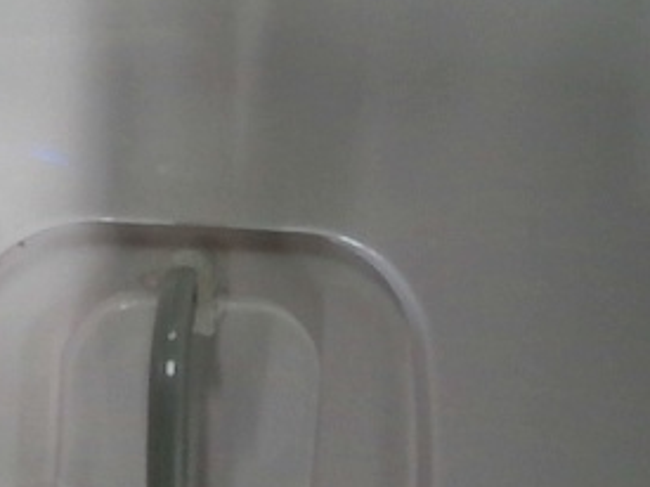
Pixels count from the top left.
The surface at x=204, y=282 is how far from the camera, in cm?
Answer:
Around 21.4 cm.
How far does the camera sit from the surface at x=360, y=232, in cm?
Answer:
Around 22.5 cm.
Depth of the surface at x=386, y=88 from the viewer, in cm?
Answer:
Around 22.1 cm.
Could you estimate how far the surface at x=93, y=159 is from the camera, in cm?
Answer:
Around 20.6 cm.
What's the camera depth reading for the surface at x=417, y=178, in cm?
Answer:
Around 22.7 cm.
